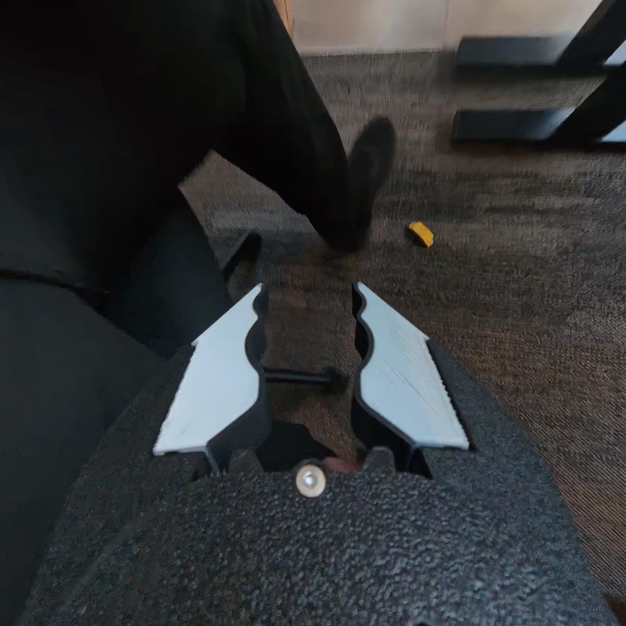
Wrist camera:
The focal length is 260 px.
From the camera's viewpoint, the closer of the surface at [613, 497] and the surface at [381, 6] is the surface at [613, 497].
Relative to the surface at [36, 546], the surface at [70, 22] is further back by 1.5 inches.
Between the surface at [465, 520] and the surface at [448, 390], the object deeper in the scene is the surface at [448, 390].
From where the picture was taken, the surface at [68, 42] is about 5.3 inches away.
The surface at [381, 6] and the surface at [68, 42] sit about 38.0 inches from each other.
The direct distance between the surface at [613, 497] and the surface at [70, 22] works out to 40.1 inches.
